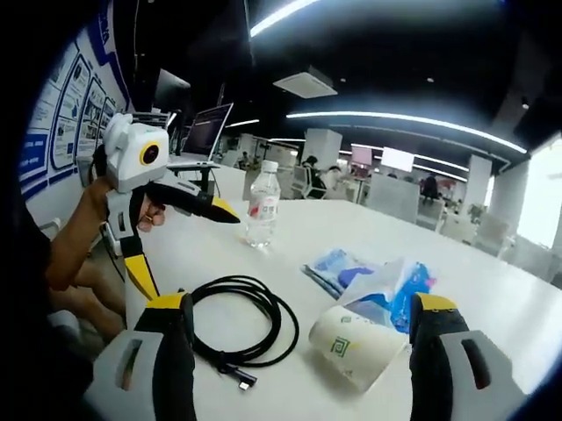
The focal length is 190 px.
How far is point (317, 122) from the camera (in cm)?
482.6
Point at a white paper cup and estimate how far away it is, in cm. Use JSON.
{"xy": [360, 346], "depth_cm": 11.8}
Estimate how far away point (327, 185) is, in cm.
345.3
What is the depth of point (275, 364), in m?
0.138
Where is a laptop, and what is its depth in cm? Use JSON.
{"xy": [205, 131], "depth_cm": 66.0}
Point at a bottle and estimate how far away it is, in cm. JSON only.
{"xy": [264, 190], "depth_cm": 34.6}
